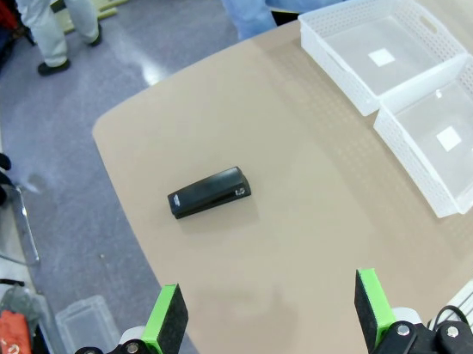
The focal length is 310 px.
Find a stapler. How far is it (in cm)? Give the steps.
Position in the image: (211, 192)
Opposite edges: (170, 205), (246, 179)
Span in pixels = √((246 - 170)² + (205 - 179)²) = 80 px
True span ≈ 11.5 cm
Distance = focal length × true span / span in pixels = 310 × 11.5 / 80 = 44.6 cm
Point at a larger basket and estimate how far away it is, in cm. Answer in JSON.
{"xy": [408, 166], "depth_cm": 45.6}
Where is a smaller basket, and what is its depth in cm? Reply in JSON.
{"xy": [329, 63], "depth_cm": 49.5}
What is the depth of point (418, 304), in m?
0.407
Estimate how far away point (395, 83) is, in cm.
52.3
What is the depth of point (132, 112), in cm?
52.9
